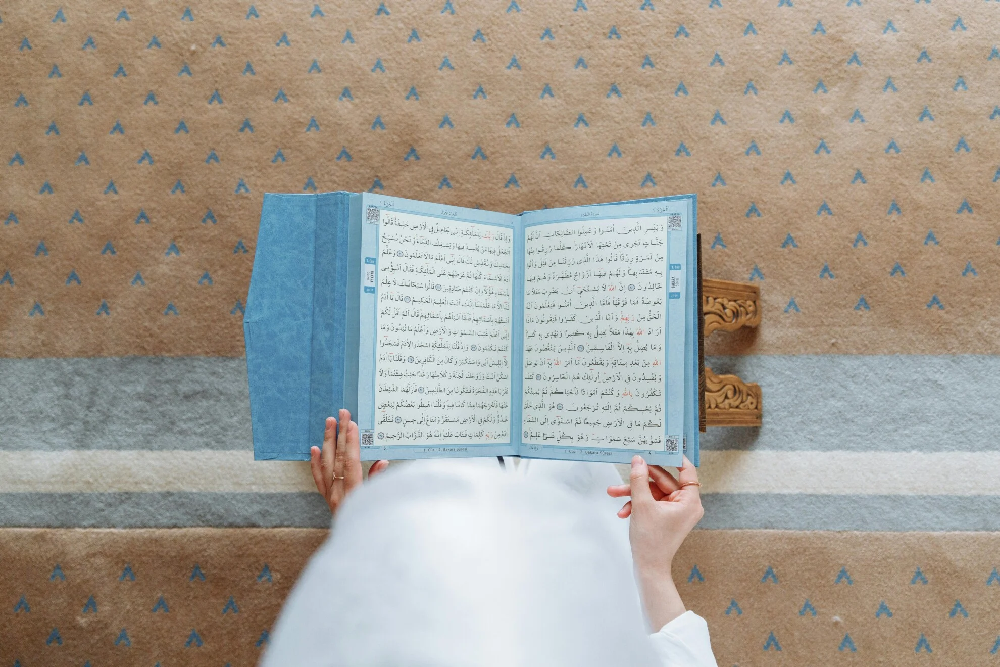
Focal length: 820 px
At what distance from the camera does the open quran book appear?
Answer: 78.9 cm
At what distance from the camera does the spot at pixel x=123, y=454 appear?
Answer: 96.1 cm
At what distance from the camera does the blue fabric cover flap appear?
Answer: 76.8 cm
At what distance from the camera does the spot at pixel x=761, y=335 appear?
Answer: 95.1 cm
At what distance from the camera does the spot at pixel x=380, y=5 appear?
Answer: 98.5 cm
At what distance from the camera does the spot at pixel x=441, y=222 appear?
Answer: 77.9 cm
